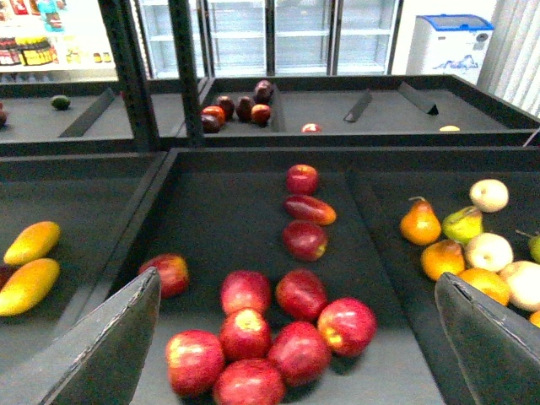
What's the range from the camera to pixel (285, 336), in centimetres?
It's about 46.4 cm away.
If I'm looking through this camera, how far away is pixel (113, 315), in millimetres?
75 mm from the camera.
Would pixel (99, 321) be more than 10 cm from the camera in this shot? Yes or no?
no
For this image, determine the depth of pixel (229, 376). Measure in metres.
Pixel (229, 376) sits about 0.411 m away.
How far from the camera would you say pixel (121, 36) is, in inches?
It's roughly 30.6 in from the lens.
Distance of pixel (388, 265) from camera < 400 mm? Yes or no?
no
